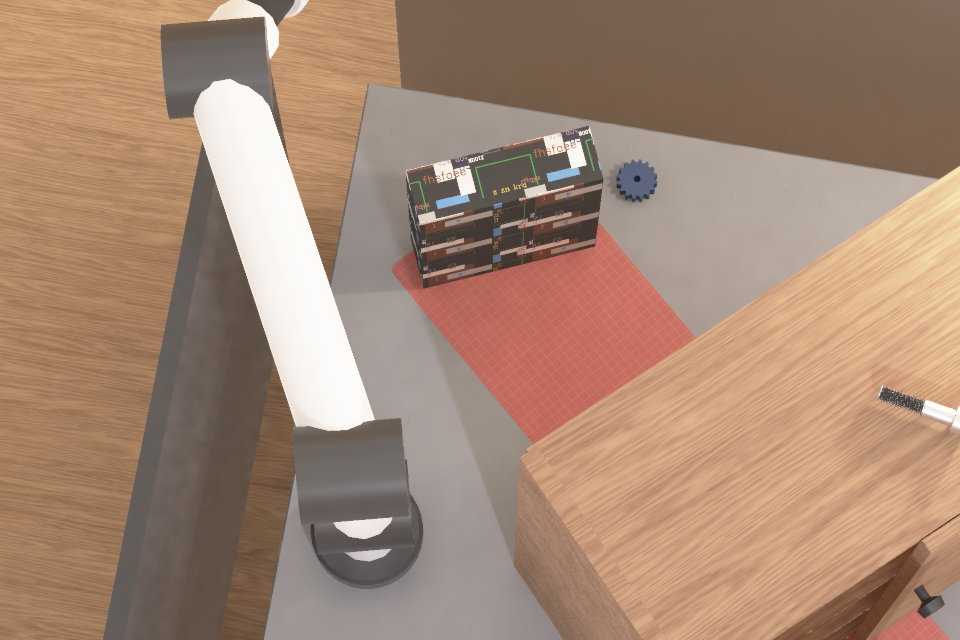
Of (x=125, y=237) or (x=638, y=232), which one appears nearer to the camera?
(x=638, y=232)

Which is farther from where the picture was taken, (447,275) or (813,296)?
(447,275)

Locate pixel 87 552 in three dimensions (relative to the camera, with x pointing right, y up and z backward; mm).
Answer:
(-484, -287, -4505)

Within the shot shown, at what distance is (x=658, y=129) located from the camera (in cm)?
453.7

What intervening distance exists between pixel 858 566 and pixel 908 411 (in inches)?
5.63

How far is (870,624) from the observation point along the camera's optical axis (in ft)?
11.947

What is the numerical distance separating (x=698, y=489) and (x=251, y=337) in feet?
3.781

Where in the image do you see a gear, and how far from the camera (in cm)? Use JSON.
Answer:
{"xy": [636, 174], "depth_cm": 386.2}

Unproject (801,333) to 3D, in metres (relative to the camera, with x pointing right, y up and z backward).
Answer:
(0.283, -0.012, -3.220)

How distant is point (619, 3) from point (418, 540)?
0.697 meters

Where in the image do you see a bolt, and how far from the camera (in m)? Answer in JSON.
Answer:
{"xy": [923, 407], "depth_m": 3.185}

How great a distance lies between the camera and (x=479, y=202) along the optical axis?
11.764 feet

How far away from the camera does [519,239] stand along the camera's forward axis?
3.746 m

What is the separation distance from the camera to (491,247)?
3.749 meters

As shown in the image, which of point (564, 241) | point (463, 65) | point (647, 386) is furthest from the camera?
point (463, 65)

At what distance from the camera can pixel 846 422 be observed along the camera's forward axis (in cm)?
320.2

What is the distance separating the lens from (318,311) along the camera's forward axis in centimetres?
325.9

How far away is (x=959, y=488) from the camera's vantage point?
318.9 centimetres

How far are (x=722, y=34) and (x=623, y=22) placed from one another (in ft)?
0.374
